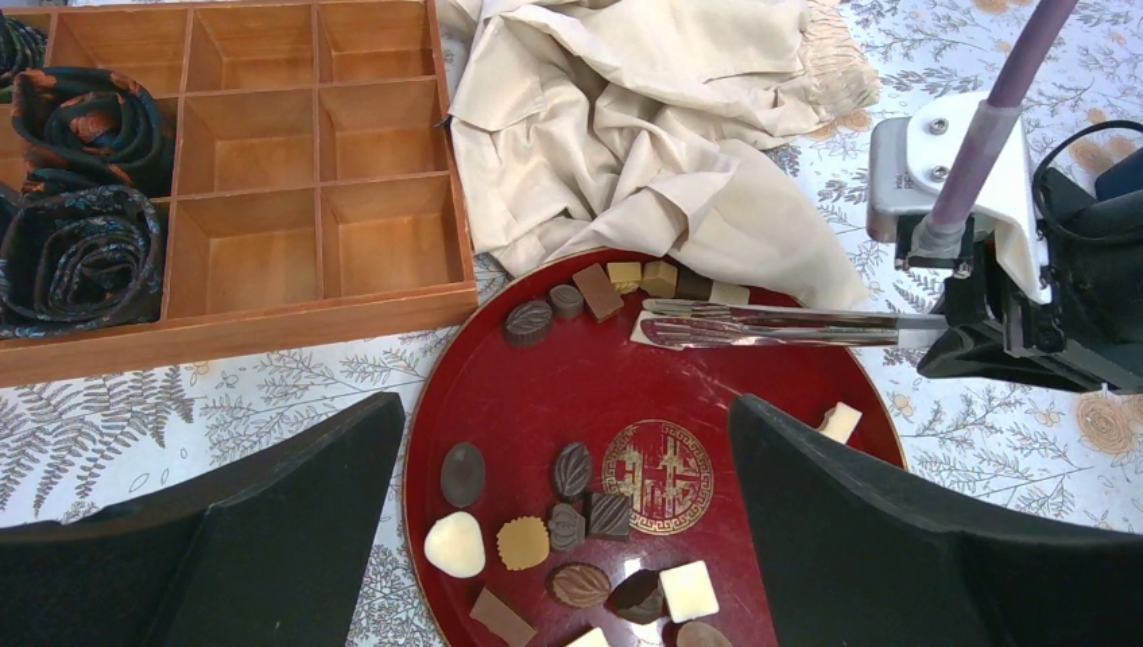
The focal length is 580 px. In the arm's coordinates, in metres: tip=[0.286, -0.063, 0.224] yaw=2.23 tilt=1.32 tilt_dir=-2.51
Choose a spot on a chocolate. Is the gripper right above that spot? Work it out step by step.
Chocolate: pixel (462, 471)
Spot straight below the gripper: (536, 516)
Offset right in the picture ≈ -0.043 m
Offset up in the picture ≈ 0.022 m
Picture right, in the arm's axes = (cos(yaw), sin(yaw)) = (cos(2.23), sin(2.23)) = (-0.612, 0.790)
Picture up, in the arm's axes = (-sin(yaw), cos(yaw)) = (-0.790, -0.612)
Move = offset right × picture right + offset up × picture up = -0.043 × (-0.612, 0.790) + 0.022 × (-0.790, -0.612) = (0.009, -0.047) m
New position = tip + move = (0.286, -0.063) + (0.009, -0.047) = (0.295, -0.110) m
Length of the move = √(0.009² + (-0.047)²) = 0.048 m
Lined up (within 0.02 m)? 0.048 ≥ 0.02, so no
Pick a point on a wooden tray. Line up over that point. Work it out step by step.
Wooden tray: pixel (320, 250)
Spot straight below the gripper: (536, 516)
Offset right in the picture ≈ -0.137 m
Offset up in the picture ≈ 0.148 m
Picture right, in the arm's axes = (cos(yaw), sin(yaw)) = (cos(2.23), sin(2.23)) = (-0.612, 0.790)
Picture up, in the arm's axes = (-sin(yaw), cos(yaw)) = (-0.790, -0.612)
Move = offset right × picture right + offset up × picture up = -0.137 × (-0.612, 0.790) + 0.148 × (-0.790, -0.612) = (-0.033, -0.199) m
New position = tip + move = (0.286, -0.063) + (-0.033, -0.199) = (0.253, -0.262) m
Length of the move = √((-0.033)² + (-0.199)²) = 0.202 m
Lined up before the move (within 0.02 m)? 0.202 ≥ 0.02, so no
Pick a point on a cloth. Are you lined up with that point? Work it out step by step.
Cloth: pixel (97, 134)
Spot straight below the gripper: (536, 516)
Offset right in the picture ≈ -0.266 m
Offset up in the picture ≈ 0.202 m
Picture right, in the arm's axes = (cos(yaw), sin(yaw)) = (cos(2.23), sin(2.23)) = (-0.612, 0.790)
Picture up, in the arm's axes = (-sin(yaw), cos(yaw)) = (-0.790, -0.612)
Move = offset right × picture right + offset up × picture up = -0.266 × (-0.612, 0.790) + 0.202 × (-0.790, -0.612) = (0.003, -0.334) m
New position = tip + move = (0.286, -0.063) + (0.003, -0.334) = (0.289, -0.397) m
Length of the move = √(0.003² + (-0.334)²) = 0.334 m
Lined up (within 0.02 m)? 0.334 ≥ 0.02, so no
